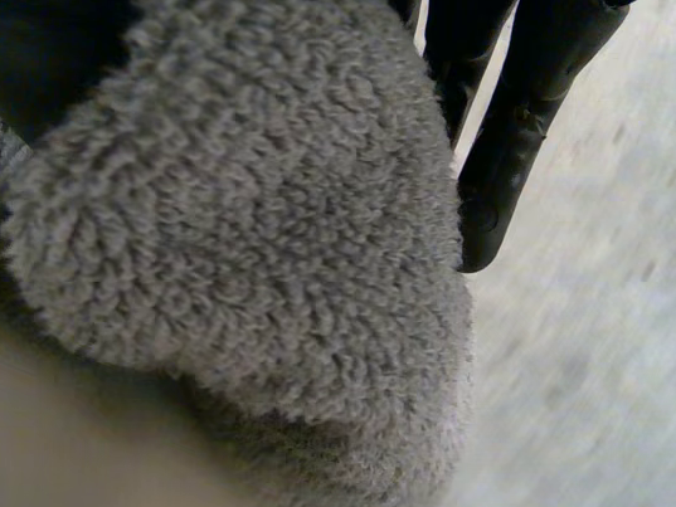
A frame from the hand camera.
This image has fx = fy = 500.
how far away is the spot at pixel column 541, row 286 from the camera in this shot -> 47.2 cm
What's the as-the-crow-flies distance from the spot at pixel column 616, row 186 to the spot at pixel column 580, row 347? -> 15.4 cm
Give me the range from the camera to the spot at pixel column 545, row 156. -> 49.3 cm
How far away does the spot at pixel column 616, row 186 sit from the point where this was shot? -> 47.5 cm
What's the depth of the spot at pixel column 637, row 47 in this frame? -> 48.8 cm
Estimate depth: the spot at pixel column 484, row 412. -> 46.1 cm
